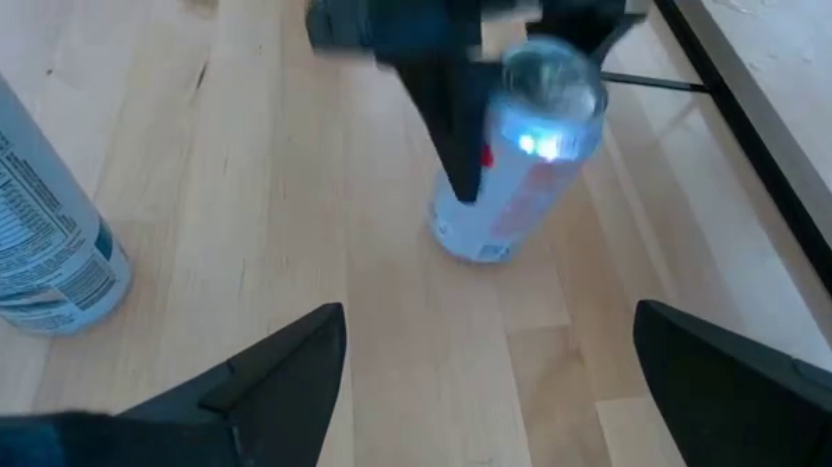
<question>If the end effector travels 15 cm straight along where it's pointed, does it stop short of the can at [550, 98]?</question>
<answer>nope</answer>
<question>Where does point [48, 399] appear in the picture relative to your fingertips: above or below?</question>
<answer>below</answer>
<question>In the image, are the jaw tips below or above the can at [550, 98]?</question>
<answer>below</answer>
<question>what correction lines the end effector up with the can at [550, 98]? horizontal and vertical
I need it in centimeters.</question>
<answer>right by 3.6 / up by 4.9</answer>
